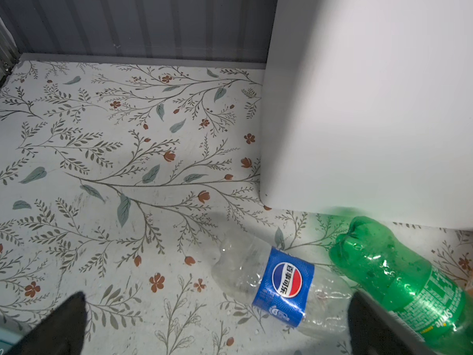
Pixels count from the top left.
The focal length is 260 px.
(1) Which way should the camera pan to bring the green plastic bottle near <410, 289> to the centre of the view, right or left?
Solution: right
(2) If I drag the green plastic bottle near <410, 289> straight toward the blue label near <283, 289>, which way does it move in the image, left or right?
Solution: left
